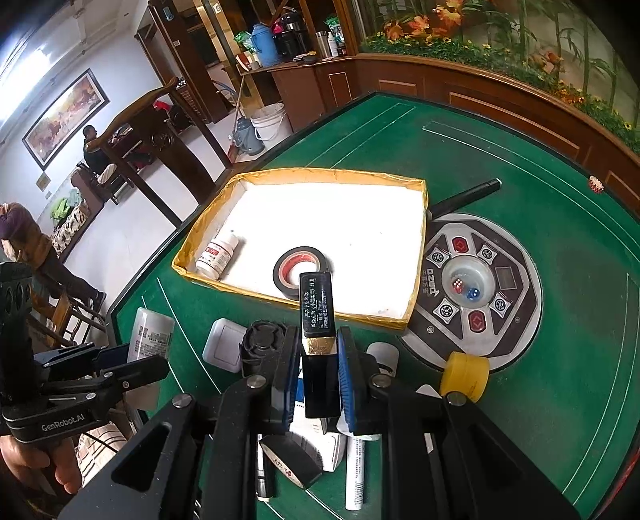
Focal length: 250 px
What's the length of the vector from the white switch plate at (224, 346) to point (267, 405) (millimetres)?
169
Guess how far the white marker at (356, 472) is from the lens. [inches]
5.9
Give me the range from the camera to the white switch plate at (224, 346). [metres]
0.217
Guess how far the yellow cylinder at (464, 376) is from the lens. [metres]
0.150
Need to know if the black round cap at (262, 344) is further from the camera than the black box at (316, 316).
Yes.
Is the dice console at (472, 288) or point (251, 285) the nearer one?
dice console at (472, 288)
